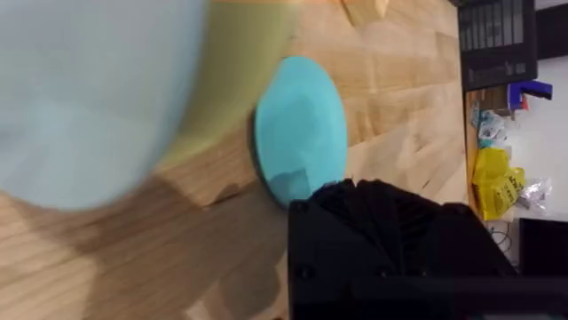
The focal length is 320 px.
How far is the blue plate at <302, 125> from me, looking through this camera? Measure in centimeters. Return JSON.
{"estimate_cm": 23.7}

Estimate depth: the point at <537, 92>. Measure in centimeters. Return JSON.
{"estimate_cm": 172.5}

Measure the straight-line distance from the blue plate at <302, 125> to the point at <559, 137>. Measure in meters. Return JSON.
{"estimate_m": 2.241}

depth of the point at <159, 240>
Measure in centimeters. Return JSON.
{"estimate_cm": 15.1}

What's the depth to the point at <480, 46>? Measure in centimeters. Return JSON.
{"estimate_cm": 156.0}

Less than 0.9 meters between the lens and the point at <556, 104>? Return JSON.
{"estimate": false}

